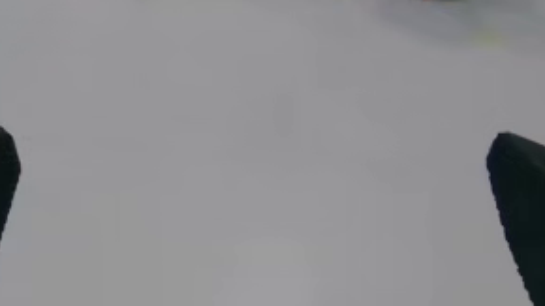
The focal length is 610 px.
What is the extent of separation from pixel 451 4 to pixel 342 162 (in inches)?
8.88

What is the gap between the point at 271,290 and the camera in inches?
10.80

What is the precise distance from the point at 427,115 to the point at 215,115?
133 millimetres

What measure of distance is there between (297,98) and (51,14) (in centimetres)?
18.2

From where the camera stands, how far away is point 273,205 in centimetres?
31.4

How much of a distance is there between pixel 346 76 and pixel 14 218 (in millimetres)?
230

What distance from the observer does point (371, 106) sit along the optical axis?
1.276 feet

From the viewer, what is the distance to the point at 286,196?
32.0cm

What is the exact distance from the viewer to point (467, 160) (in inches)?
14.34

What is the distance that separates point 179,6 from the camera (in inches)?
17.48

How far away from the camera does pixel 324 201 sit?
321 mm

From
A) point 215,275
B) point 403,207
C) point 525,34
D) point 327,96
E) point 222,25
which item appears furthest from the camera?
point 525,34

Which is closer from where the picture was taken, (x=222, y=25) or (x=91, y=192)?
(x=91, y=192)

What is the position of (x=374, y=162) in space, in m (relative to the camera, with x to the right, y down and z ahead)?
(0.056, 0.006, 0.350)

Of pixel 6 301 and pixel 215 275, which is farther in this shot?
pixel 215 275

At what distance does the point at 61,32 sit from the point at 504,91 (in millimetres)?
297

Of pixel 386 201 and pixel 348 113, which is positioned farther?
pixel 348 113

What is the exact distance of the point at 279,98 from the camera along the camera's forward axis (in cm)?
38.1

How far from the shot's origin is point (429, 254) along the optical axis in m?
0.306

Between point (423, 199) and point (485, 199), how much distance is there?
3.5 cm

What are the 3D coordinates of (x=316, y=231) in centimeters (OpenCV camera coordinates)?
(2.1, 3.9, 30.5)

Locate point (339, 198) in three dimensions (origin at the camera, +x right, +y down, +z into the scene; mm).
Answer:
(34, 24, 325)

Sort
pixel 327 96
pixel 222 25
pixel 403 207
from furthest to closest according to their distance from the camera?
pixel 222 25 > pixel 327 96 > pixel 403 207
